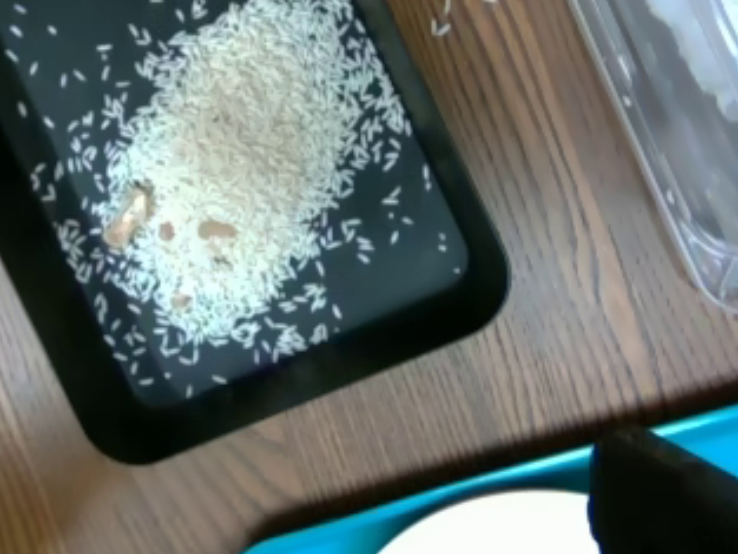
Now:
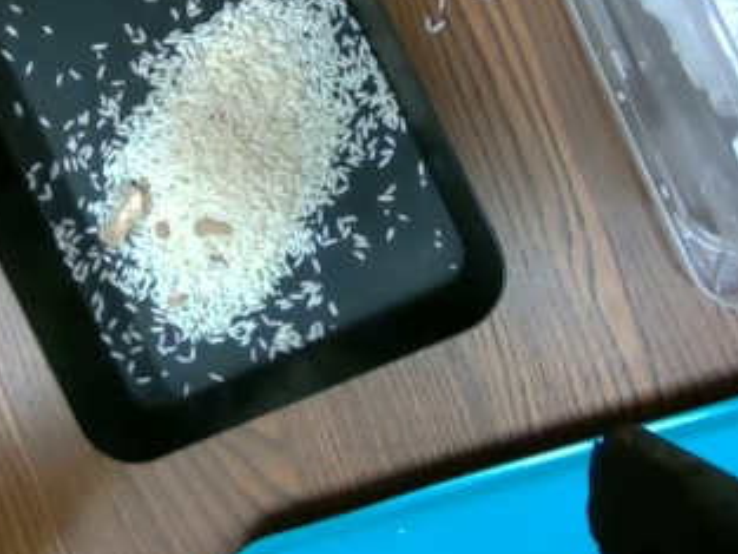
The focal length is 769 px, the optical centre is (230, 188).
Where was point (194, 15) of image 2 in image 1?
[199, 16]
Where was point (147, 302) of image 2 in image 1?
[150, 304]
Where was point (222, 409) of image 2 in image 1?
[225, 411]
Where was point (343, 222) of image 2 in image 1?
[347, 225]
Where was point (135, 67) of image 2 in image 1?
[140, 68]
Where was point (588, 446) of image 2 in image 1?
[590, 449]
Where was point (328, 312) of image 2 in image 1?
[332, 315]
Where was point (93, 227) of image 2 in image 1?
[96, 228]
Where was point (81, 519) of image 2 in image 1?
[83, 520]
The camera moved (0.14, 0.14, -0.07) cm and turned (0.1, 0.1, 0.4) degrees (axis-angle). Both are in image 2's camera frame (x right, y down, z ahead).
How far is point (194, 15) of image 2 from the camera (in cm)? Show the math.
In image 1: (199, 16)
Lens distortion: small
Without the rotation = (199, 16) rotated by (-0.1, -0.1, -0.4) degrees = (196, 18)
Disparity in y = 18 - 15 = 3 px, too small to triangulate
Depth ≈ 33.7 cm
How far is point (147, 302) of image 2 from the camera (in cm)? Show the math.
In image 1: (150, 304)
Lens distortion: small
Without the rotation = (150, 304) rotated by (-0.1, -0.1, -0.4) degrees = (149, 306)
Disparity in y = 306 - 302 = 4 px, too small to triangulate
Depth ≈ 35.2 cm
